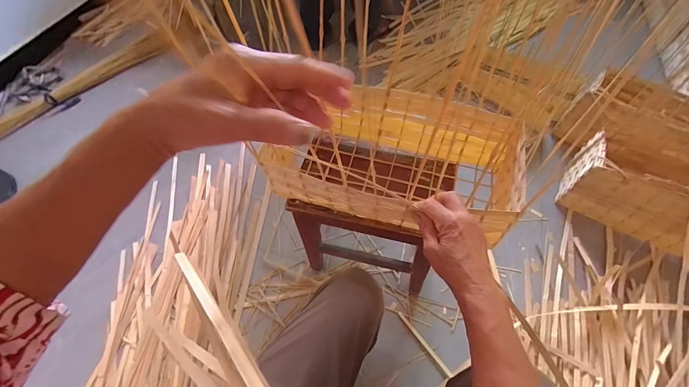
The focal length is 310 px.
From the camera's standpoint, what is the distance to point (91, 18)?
5.570 ft

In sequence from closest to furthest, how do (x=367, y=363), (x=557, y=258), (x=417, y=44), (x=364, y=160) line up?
(x=364, y=160) → (x=367, y=363) → (x=557, y=258) → (x=417, y=44)

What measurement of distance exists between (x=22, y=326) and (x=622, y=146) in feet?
4.529

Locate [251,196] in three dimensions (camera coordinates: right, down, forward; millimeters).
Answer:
(-328, 12, 1089)

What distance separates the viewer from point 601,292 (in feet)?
2.624

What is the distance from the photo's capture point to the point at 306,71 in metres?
0.246

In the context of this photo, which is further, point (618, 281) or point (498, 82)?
point (498, 82)

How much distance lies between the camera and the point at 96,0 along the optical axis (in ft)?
5.637

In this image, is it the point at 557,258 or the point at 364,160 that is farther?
the point at 557,258

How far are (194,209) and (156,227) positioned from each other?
13.8 cm

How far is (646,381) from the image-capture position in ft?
2.312

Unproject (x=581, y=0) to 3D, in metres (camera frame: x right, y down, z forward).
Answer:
(1.302, -1.061, 1.697)

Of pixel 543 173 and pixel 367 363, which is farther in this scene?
pixel 543 173

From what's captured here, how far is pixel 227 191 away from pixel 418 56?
105.7 centimetres

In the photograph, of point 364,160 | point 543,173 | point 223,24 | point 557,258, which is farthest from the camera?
point 223,24

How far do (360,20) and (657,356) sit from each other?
1550 mm

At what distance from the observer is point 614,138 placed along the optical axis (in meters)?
0.983

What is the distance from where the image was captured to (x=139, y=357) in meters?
0.830

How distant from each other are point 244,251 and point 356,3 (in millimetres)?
1176

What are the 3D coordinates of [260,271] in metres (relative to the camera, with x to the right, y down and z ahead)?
(-0.261, 0.241, 0.953)

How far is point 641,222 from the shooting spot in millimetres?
881

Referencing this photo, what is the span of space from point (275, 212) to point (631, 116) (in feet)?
3.804

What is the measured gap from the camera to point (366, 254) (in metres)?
0.772
